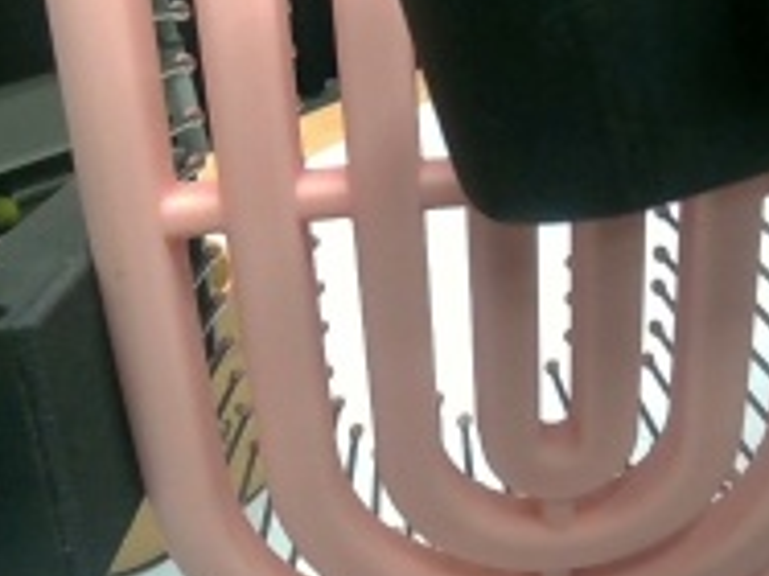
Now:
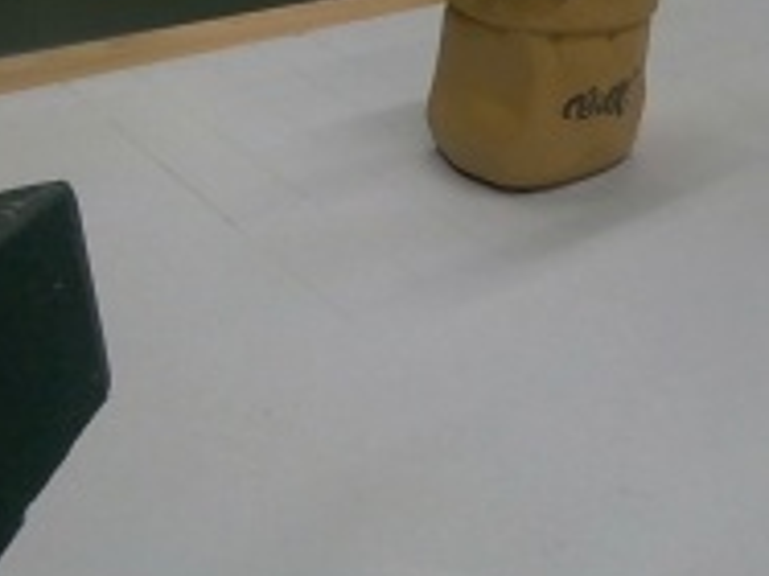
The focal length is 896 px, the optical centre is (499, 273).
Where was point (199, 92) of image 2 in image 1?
out of view
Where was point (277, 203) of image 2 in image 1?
out of view
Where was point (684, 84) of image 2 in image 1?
hidden
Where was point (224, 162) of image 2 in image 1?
out of view
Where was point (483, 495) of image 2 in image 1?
out of view
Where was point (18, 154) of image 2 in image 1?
out of view
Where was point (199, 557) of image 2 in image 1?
out of view
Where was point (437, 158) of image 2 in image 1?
hidden
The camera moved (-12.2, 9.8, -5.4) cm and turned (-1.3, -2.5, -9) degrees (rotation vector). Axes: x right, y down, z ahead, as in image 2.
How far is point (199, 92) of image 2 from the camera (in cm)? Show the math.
In image 1: out of view, so can't triangulate
Estimated depth: about 39.1 cm
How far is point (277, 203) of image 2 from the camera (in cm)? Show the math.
In image 1: out of view, so can't triangulate
Estimated depth: about 31.4 cm
